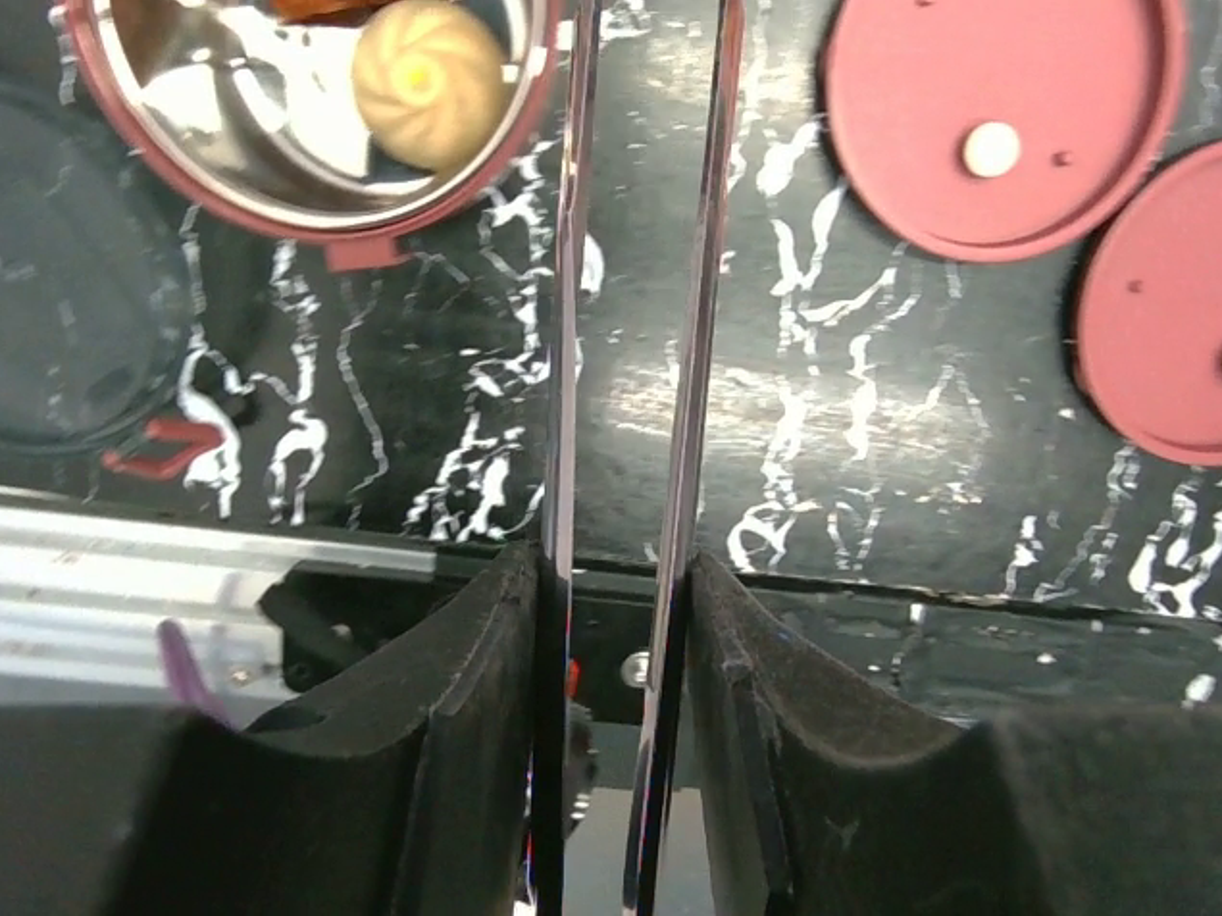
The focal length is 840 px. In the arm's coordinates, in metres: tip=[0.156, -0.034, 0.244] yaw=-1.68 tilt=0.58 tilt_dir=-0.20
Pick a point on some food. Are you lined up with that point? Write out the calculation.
Food: pixel (426, 74)
Spot straight below the gripper: (587, 349)
Error right in the image ≈ -0.057 m
Error up in the image ≈ 0.106 m
Image right, in the arm's axes = (cos(yaw), sin(yaw)) = (cos(-1.68), sin(-1.68)) = (-0.109, -0.994)
Image up, in the arm's axes = (-sin(yaw), cos(yaw)) = (0.994, -0.109)
Move = error right × image right + error up × image up = -0.057 × (-0.109, -0.994) + 0.106 × (0.994, -0.109) = (0.112, 0.045) m
New position = tip + move = (0.156, -0.034) + (0.112, 0.045) = (0.268, 0.011) m
Length of the move = √(0.112² + 0.045²) = 0.121 m
Lined up (within 0.02 m)? 0.121 ≥ 0.02, so no
